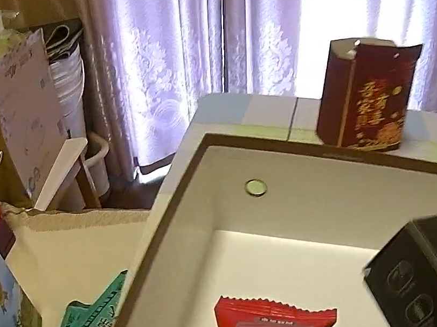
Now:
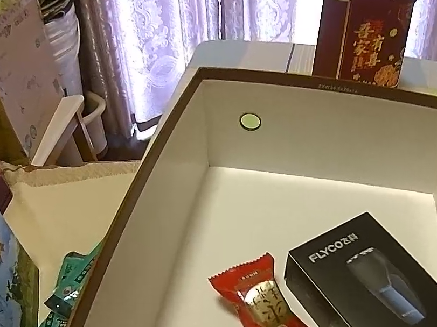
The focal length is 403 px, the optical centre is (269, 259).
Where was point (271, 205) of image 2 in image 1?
[276, 271]
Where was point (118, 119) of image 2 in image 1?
[121, 162]
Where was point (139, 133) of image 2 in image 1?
[142, 177]
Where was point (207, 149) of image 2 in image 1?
[214, 214]
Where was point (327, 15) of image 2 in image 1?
[332, 73]
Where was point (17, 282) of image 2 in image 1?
out of view
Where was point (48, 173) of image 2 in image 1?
[51, 219]
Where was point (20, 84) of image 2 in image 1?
[25, 125]
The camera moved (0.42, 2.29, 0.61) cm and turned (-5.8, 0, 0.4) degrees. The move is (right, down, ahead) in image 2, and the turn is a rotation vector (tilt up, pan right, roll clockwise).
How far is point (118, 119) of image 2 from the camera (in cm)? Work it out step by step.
Same point in image 1: (121, 162)
Lens distortion: too large to triangulate
Depth: about 142.7 cm
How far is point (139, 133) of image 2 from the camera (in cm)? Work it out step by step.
Same point in image 1: (142, 177)
Lens distortion: too large to triangulate
Depth: about 152.9 cm
